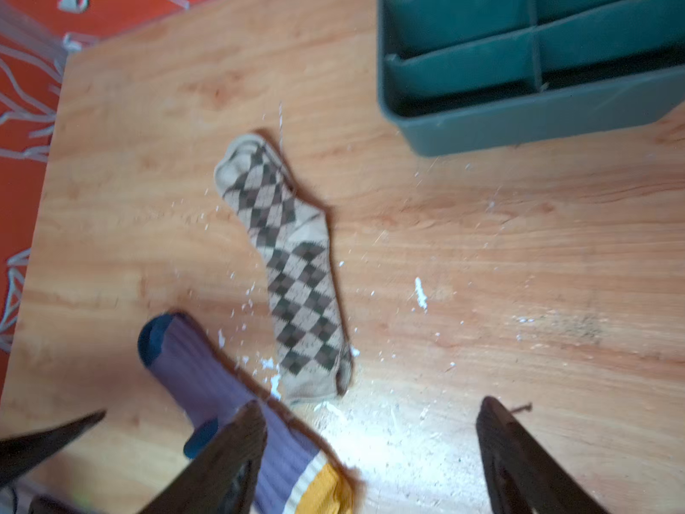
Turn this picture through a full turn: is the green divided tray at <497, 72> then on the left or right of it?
right

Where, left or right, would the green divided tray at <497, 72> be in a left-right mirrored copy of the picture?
left

